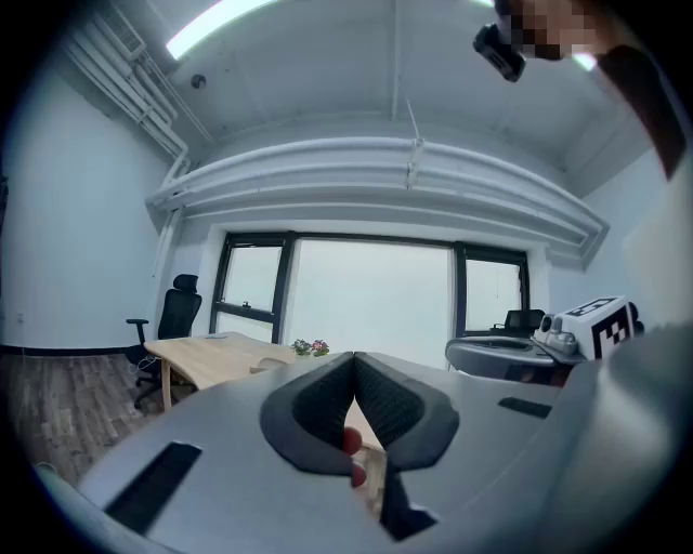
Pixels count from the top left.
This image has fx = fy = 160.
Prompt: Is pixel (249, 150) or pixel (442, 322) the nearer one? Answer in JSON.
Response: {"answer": "pixel (249, 150)"}

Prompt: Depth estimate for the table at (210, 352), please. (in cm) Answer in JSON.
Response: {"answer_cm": 71}

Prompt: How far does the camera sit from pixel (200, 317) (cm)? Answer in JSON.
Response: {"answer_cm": 141}

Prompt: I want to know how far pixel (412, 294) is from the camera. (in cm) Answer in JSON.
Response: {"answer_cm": 142}

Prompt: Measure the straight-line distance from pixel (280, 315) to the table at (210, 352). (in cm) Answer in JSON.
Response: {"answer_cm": 75}

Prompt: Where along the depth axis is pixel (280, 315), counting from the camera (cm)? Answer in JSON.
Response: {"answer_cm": 144}

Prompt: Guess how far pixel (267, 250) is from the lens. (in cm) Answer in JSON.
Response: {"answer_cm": 166}

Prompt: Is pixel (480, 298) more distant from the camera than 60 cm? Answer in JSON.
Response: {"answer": true}

